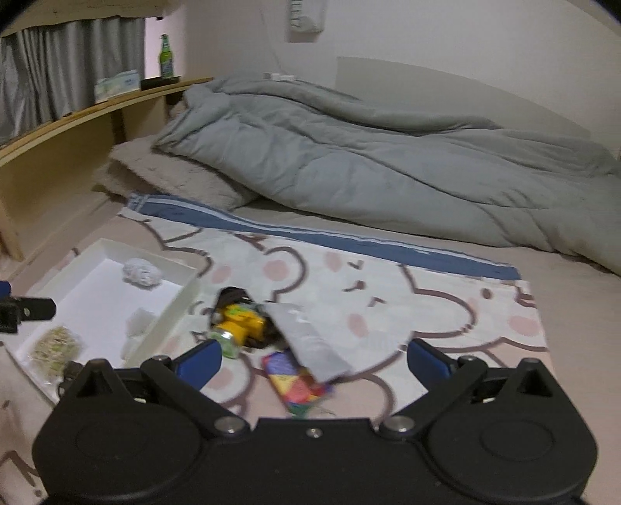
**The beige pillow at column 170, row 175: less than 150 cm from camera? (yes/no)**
yes

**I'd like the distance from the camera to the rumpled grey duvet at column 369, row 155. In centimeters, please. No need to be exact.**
69 cm

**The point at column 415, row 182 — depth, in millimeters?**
644 mm

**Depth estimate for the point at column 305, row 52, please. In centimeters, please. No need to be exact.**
91 cm

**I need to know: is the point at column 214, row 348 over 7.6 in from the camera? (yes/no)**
no

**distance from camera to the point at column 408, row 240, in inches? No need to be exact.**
25 in

